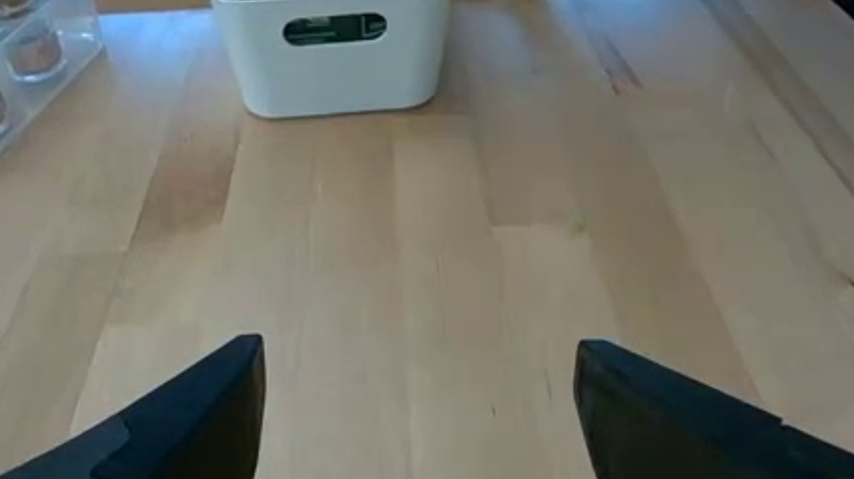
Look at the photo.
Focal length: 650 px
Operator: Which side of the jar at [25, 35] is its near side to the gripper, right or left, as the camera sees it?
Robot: right
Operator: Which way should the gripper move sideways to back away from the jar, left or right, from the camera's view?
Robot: right
